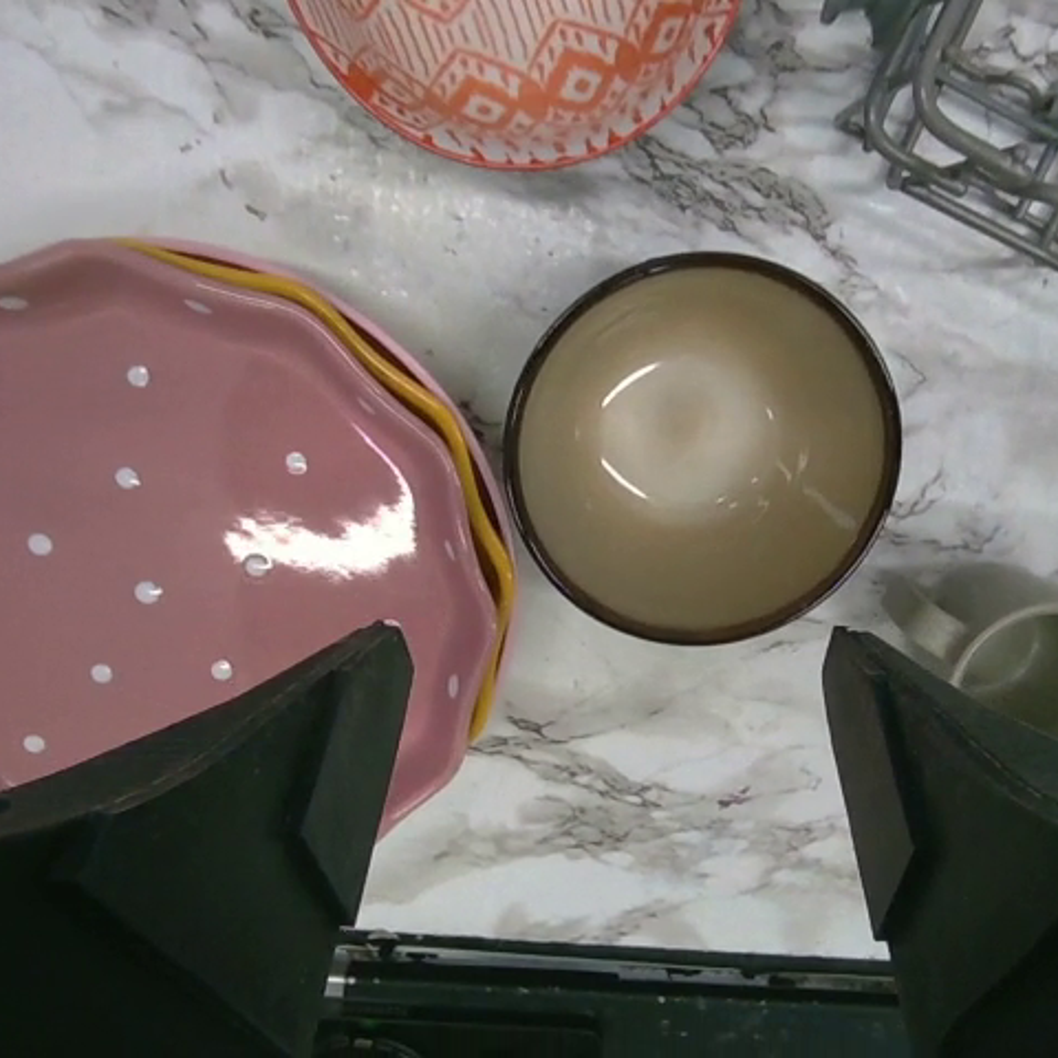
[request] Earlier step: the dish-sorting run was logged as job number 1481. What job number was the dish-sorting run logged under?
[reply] 1481
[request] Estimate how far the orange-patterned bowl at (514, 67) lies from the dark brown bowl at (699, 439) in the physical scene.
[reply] roughly 129 millimetres
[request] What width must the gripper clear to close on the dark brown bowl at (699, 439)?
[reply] roughly 113 millimetres
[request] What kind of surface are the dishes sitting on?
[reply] A white, grey-veined marble-look surface.
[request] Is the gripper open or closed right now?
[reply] Open.
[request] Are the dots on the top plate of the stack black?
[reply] No, they're white.
